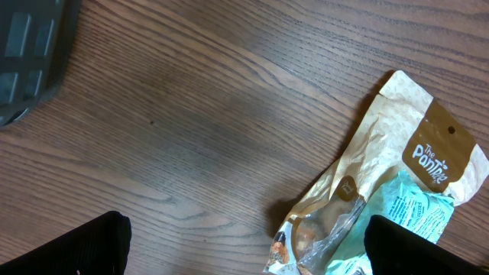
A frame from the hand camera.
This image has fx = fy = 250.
If the robot picked up the pouch located at (382, 176) and carried it over to the basket located at (30, 61), would it move up or down in the image?
up
Where is the basket located at (30, 61) relative to the pouch located at (382, 176) in the image, left or right?
left
Would moving the gripper ahead by 7 centimeters leave its fingertips short of the pouch located at (382, 176)?
yep
